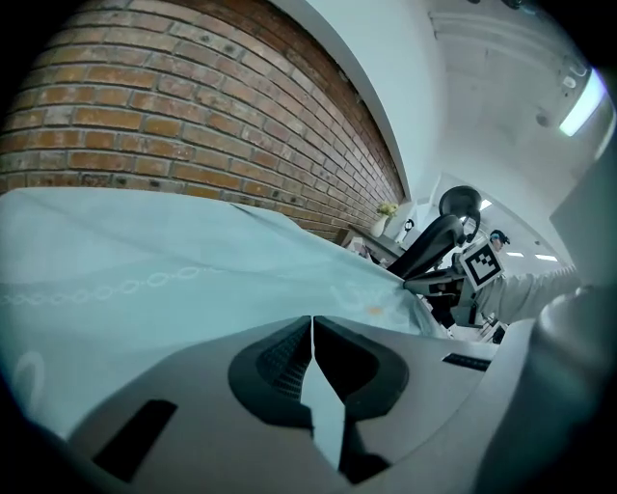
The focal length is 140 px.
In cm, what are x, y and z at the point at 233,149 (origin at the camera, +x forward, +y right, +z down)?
(40.0, -25.3, -32.3)

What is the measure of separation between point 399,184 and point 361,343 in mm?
2049

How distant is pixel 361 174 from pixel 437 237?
790 mm

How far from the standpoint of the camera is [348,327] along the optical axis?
8.3 centimetres

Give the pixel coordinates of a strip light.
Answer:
(580, 108)

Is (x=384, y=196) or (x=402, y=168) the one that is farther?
(x=384, y=196)

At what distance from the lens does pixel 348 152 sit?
29.44 inches

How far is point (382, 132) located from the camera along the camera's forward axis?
75.0 centimetres

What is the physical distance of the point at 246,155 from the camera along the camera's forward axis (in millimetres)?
440

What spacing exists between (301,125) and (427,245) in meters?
0.627

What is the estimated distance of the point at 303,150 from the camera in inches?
22.37

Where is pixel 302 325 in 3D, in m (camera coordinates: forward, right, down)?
(0.089, -0.005, 0.053)

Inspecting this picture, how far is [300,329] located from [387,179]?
1.580 metres

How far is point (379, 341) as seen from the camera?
0.065 meters

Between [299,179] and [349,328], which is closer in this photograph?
[349,328]

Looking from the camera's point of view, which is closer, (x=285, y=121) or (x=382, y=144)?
(x=285, y=121)

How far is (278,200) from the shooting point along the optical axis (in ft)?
2.093

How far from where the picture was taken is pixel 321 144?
608mm
